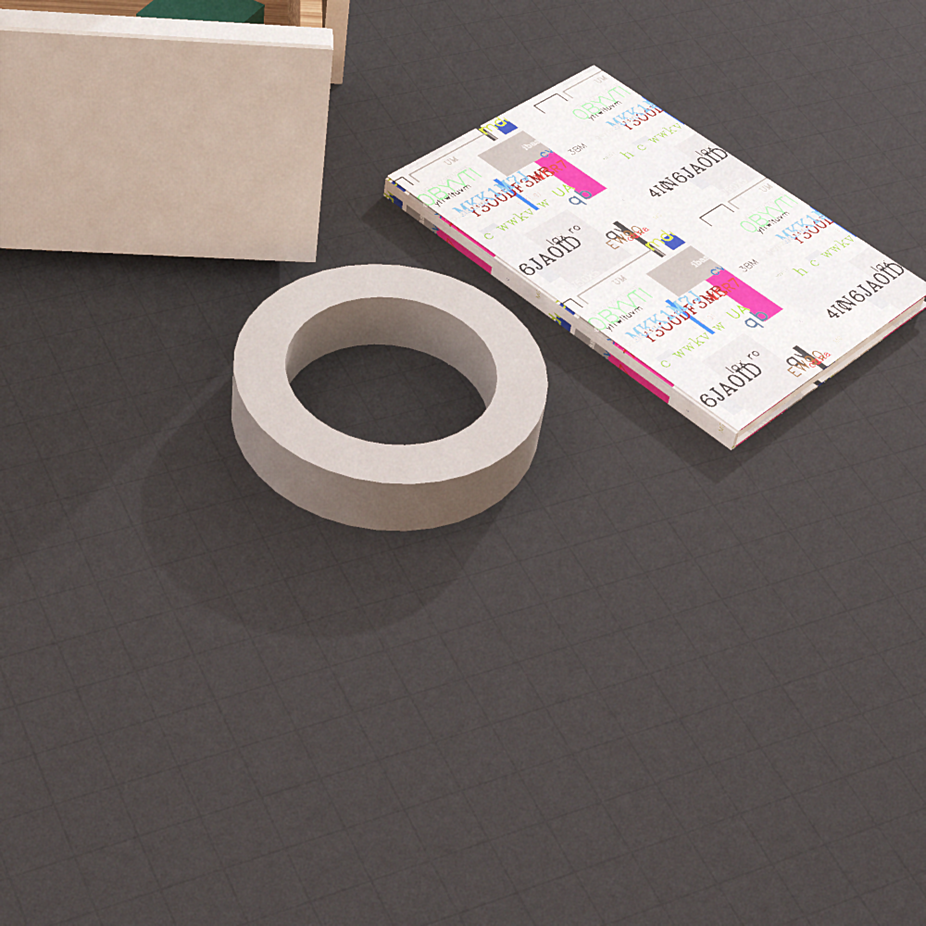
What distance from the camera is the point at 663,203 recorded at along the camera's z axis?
847 mm

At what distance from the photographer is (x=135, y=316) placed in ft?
2.558

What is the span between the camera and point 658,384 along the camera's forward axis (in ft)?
2.554

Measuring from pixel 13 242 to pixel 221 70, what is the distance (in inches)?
4.42

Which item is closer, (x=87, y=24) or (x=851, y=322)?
(x=87, y=24)

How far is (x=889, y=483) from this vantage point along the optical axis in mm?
764

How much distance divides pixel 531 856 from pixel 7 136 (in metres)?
0.319

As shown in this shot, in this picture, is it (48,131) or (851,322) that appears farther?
(851,322)

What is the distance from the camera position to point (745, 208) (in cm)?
85.1

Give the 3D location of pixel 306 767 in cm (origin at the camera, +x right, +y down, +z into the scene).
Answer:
(-4.9, 9.5, 64.8)

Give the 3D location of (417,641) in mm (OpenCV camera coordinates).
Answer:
(-15, 59, 687)

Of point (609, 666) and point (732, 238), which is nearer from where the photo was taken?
point (609, 666)

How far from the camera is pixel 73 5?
2.922 ft

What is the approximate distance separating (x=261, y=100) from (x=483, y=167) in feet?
0.451

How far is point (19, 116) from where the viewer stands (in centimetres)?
73.7

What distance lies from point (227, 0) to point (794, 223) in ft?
0.812

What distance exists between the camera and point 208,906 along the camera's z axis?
0.610 meters
